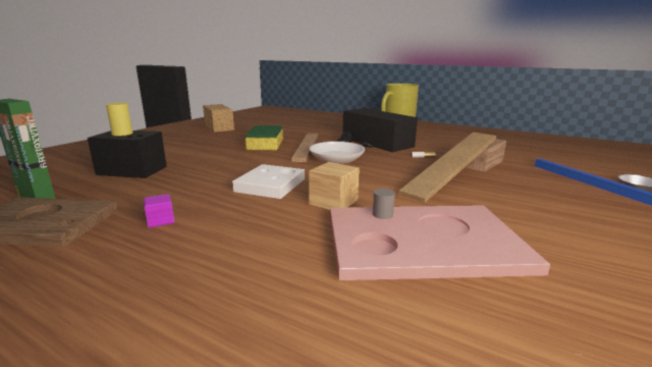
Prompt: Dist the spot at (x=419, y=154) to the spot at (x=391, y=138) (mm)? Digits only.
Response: 65

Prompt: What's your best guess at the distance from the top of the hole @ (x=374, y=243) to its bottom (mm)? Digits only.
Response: 8

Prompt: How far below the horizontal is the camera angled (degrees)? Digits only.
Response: 20

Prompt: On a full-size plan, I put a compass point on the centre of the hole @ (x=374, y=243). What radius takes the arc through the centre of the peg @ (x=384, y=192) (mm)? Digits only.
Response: 68

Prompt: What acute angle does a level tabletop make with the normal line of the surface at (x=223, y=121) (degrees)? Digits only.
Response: 0

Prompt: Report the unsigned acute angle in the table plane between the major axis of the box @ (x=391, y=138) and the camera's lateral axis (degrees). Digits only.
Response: 52

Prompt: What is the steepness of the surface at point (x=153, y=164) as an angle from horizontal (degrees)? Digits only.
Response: 90

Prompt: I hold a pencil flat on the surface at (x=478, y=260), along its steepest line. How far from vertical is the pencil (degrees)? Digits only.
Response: 89

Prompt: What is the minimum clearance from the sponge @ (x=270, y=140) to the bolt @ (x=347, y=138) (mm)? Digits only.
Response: 117

